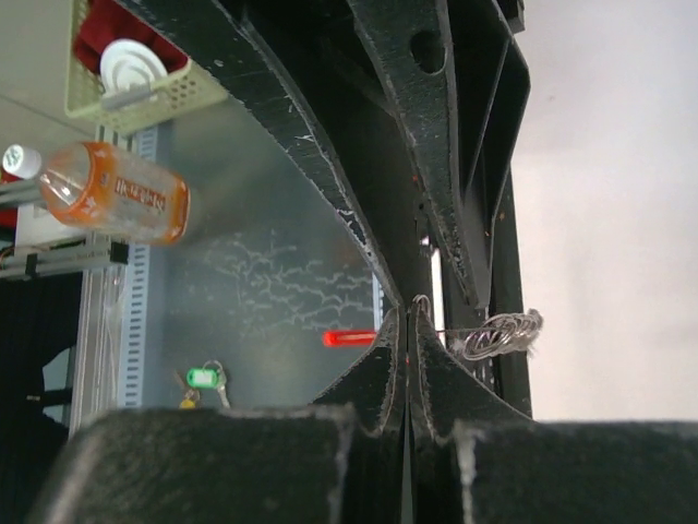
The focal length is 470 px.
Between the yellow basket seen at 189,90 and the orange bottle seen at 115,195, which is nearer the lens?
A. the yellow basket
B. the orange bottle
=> B
